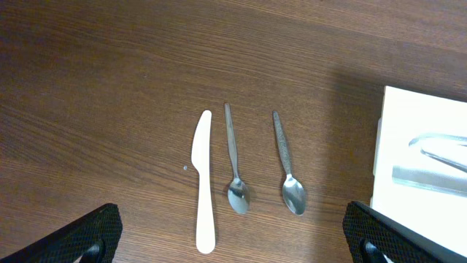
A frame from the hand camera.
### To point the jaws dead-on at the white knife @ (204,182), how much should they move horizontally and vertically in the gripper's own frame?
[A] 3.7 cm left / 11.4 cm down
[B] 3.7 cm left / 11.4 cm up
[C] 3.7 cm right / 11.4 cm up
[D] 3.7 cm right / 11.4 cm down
A

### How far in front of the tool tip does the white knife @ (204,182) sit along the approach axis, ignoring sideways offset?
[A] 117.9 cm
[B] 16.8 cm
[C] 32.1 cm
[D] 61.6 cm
B

